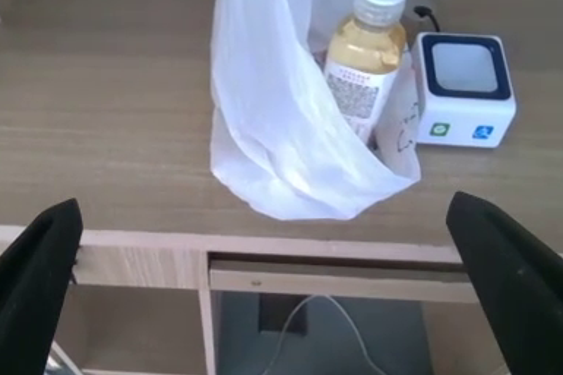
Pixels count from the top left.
The horizontal direction the white barcode scanner at 459,62 must move in the image to reach the bottle at 369,41 is left.
The white barcode scanner at 459,62, when compared with the bag at 294,163 in the photo, sits on the right.
Considering only the image's vertical axis, the way the bag at 294,163 lies from the white barcode scanner at 459,62 is down.
Along the image's vertical axis, the bottle at 369,41 is displaced from the bag at 294,163 in this direction: up.
